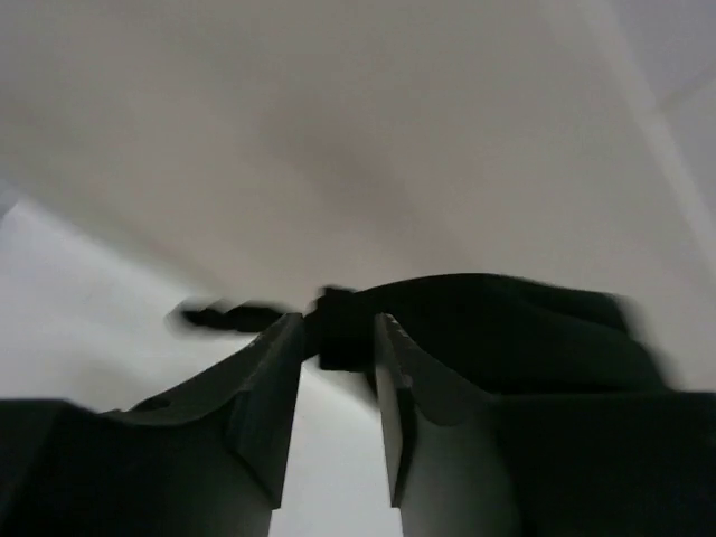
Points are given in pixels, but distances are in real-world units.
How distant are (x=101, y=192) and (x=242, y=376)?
19.32 inches

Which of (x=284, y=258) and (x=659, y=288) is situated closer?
(x=284, y=258)

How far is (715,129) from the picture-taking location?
457 millimetres

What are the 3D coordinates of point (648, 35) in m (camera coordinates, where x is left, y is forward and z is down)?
(-0.271, 0.391, -0.217)

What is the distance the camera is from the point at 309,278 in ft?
1.891

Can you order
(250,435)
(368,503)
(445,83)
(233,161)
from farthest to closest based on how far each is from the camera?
(368,503), (233,161), (445,83), (250,435)

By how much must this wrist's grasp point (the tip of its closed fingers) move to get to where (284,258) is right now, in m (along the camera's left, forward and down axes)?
(0.078, 0.405, -0.037)

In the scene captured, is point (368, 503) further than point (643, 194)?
Yes

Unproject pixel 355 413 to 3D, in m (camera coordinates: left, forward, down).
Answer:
(-0.008, 0.670, 0.213)

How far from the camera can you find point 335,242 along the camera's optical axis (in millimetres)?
537

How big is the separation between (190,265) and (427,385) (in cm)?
52.6

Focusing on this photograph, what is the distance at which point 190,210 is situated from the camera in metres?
0.506

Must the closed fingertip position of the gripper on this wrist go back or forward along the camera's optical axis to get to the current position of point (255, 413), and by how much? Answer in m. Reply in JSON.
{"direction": "back", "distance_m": 0.071}

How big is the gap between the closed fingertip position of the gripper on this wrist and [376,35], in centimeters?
32.6

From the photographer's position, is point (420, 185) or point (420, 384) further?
point (420, 185)

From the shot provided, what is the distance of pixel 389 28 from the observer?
1.241 feet

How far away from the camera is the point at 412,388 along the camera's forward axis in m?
0.081

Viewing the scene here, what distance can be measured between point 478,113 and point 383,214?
14.9cm

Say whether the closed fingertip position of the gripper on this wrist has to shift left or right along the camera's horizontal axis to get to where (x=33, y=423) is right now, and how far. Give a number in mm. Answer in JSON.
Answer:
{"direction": "left", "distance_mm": 19}

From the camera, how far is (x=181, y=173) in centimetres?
47.4

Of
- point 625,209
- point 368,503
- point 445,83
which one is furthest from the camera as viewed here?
point 368,503

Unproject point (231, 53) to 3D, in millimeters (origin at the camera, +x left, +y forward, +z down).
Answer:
(107, 392, -201)

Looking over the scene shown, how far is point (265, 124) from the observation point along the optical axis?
43.7 cm

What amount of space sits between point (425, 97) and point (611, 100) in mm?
183

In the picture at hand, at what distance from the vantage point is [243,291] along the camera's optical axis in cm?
59.1

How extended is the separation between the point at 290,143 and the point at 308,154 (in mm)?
22

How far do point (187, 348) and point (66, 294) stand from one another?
0.442 ft
